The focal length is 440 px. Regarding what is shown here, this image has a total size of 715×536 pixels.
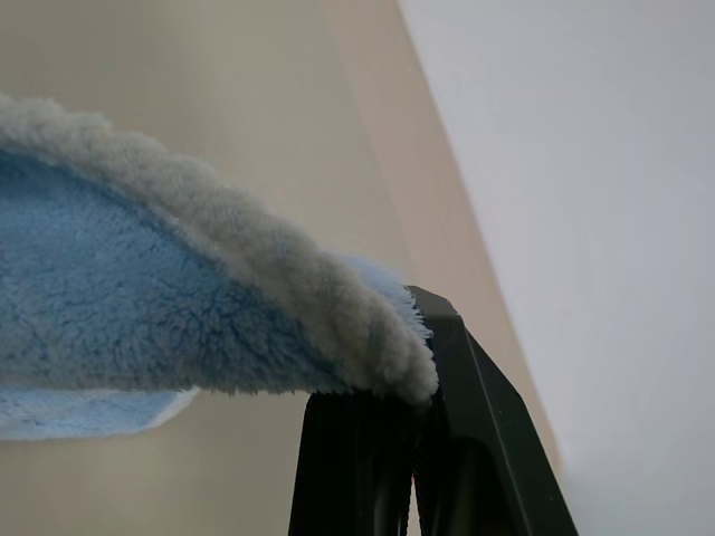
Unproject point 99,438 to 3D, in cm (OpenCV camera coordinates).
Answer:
(-10.1, 6.8, 17.5)

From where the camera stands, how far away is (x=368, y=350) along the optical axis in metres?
0.062

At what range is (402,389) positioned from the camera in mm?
62

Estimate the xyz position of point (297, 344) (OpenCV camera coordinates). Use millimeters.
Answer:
(-8, 11, 63)

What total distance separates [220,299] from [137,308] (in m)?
0.012

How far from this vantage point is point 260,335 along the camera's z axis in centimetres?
6.1

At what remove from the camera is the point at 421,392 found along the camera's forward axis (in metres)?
0.062

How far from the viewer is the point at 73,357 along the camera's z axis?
0.062m

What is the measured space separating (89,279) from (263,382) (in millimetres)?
31

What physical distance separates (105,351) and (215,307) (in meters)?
0.017

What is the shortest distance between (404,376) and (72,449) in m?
0.167

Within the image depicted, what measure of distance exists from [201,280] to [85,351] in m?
0.019

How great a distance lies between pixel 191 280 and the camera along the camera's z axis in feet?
0.208

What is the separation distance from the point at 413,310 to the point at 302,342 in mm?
18

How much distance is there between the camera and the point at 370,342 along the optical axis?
6.2 cm

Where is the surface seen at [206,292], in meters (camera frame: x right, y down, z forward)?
(-0.021, 0.003, 0.062)

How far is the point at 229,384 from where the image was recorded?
0.201ft

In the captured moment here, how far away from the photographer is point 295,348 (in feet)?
0.205
